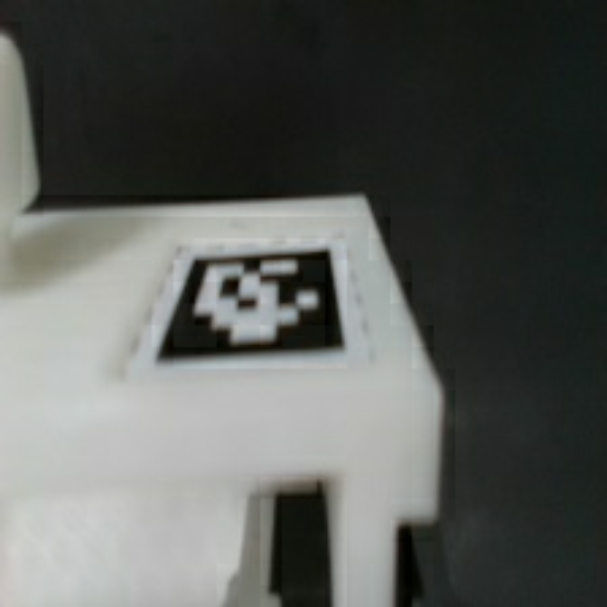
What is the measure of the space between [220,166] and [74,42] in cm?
4.6

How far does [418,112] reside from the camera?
0.431 feet

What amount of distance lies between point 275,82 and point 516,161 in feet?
0.251

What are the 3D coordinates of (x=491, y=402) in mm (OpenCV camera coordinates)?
(64, 20, 150)

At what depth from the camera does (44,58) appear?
4.96 inches

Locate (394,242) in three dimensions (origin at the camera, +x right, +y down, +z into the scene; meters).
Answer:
(0.028, -0.010, 0.138)

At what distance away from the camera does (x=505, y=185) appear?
136 millimetres

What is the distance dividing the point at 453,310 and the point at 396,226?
1.02 inches

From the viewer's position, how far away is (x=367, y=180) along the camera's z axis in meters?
0.135

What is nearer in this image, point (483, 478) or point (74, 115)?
point (74, 115)

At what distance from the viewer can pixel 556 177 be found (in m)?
0.136

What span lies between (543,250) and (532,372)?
0.024m

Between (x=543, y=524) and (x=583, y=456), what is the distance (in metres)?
0.020

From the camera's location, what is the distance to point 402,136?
13.2cm

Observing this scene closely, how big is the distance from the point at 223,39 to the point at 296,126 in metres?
0.026

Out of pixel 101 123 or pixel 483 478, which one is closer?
pixel 101 123

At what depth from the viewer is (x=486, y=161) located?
134 mm

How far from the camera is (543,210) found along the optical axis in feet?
0.452

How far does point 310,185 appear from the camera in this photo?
0.135m

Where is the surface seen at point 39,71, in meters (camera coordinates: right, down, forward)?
(-0.079, -0.038, 0.127)
